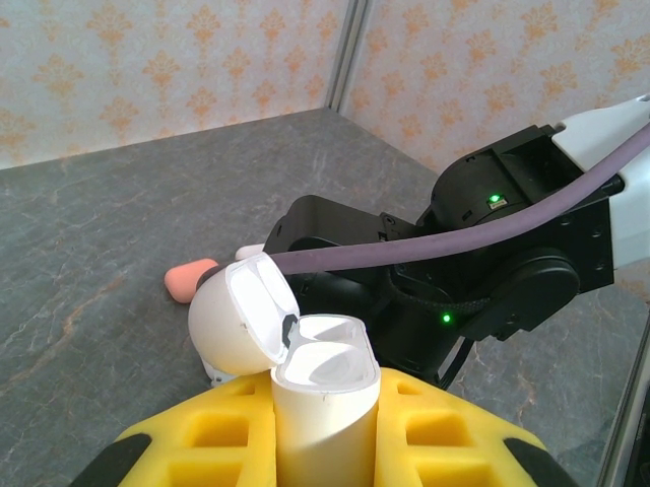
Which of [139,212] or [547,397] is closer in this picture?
[547,397]

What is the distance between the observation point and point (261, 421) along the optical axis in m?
0.07

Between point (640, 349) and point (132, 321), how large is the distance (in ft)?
2.05

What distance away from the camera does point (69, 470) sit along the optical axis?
28.4 cm

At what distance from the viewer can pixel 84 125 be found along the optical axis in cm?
57.1

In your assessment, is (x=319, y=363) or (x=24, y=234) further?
(x=24, y=234)

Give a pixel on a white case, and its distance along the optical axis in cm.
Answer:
[323, 390], 7.0 cm

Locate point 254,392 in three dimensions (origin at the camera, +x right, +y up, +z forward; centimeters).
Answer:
(-1.3, -2.9, 7.9)

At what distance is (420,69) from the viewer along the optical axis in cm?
77.7

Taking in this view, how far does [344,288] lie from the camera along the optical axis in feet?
0.65

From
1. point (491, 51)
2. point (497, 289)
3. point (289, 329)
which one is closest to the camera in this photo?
point (289, 329)

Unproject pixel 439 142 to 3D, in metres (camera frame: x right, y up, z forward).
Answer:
(0.241, 0.206, 0.805)

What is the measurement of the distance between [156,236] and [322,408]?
1.489ft

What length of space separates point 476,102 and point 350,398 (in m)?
0.77

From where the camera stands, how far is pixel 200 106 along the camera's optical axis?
69.4cm

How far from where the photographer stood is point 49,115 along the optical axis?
20.89 inches

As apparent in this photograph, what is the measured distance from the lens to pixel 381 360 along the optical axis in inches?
9.20

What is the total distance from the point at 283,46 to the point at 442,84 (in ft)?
1.02
